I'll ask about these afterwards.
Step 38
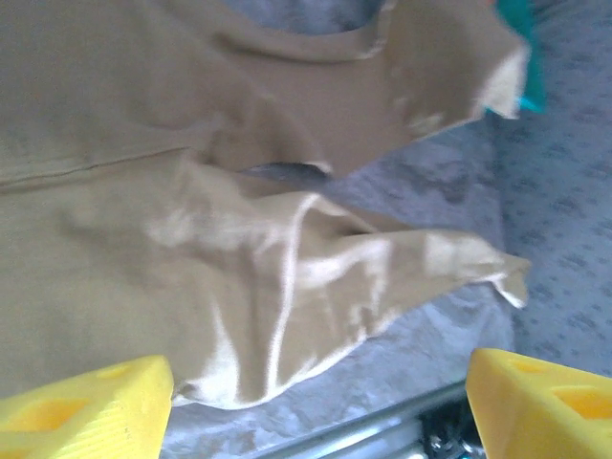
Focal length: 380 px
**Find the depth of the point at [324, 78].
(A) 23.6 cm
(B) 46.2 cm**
B

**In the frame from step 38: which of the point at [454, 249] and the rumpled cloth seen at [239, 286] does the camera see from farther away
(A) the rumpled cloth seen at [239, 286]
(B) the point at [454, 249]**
B

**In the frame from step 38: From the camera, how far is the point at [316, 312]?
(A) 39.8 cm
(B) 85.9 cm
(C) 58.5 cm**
A

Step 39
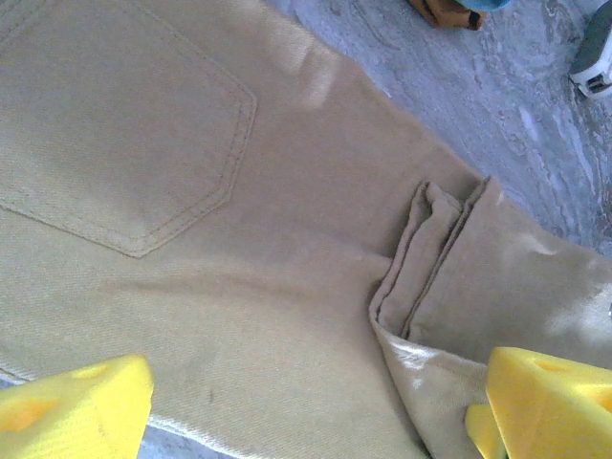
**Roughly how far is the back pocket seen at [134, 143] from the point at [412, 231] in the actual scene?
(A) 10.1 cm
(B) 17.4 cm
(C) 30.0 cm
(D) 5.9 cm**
B

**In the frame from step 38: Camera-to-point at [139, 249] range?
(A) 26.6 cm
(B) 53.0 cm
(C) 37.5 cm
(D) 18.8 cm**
A

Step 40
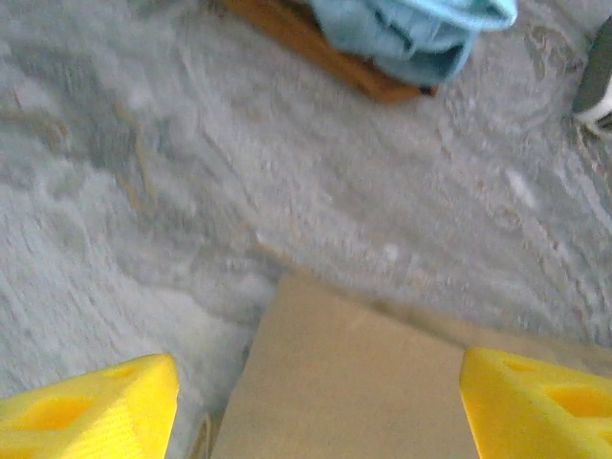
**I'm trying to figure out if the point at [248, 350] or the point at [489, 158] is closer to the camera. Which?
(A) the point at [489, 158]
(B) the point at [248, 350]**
B

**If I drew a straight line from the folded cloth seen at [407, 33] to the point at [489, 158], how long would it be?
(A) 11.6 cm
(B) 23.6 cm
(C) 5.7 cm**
A

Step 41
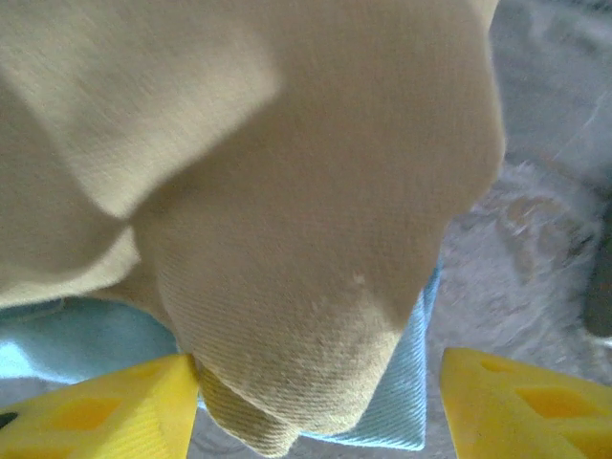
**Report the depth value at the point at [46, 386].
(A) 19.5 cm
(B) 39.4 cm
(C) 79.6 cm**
A

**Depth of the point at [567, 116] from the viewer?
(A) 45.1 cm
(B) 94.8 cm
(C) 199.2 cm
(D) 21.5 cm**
D

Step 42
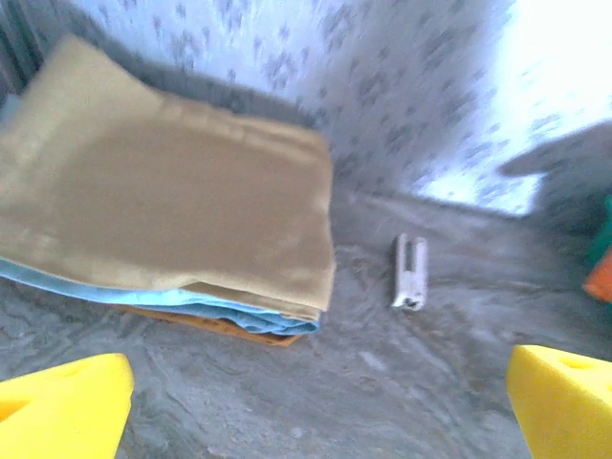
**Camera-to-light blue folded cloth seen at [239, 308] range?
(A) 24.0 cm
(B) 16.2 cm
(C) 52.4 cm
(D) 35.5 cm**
D

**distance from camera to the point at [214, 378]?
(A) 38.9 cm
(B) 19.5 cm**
A

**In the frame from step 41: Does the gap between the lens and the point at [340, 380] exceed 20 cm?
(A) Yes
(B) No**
B

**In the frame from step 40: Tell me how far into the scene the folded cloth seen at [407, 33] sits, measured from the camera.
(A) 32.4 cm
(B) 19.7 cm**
B

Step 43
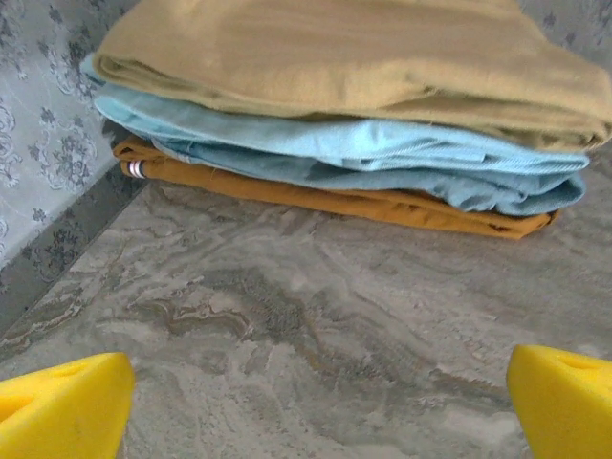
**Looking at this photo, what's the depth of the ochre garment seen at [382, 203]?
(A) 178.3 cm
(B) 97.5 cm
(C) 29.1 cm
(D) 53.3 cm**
C

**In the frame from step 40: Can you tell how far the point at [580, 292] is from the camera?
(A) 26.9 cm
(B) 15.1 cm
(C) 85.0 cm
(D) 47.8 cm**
A

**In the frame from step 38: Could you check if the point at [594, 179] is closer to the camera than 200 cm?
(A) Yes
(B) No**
A

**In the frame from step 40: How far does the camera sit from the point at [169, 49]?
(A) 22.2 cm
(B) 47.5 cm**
A

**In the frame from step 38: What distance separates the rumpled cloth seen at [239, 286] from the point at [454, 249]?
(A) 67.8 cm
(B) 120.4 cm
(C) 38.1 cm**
C

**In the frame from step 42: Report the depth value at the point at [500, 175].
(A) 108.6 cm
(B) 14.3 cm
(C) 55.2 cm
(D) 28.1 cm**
C

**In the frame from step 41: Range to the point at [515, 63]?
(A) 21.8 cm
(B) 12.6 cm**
A

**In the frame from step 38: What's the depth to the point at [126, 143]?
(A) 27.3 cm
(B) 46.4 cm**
A

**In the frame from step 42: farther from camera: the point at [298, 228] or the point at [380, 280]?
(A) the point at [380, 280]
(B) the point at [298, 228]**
A

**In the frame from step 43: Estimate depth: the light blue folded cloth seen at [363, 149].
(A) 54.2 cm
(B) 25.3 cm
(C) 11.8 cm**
B

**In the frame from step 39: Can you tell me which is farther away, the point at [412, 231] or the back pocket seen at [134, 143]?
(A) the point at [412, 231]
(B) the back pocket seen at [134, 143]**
A

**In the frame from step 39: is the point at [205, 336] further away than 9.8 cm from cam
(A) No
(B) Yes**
B

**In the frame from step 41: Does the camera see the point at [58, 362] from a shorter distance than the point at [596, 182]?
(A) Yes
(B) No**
A

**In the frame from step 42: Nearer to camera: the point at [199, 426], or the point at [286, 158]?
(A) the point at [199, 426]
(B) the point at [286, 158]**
A

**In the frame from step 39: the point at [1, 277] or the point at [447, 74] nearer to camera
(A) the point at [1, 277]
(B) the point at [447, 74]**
A

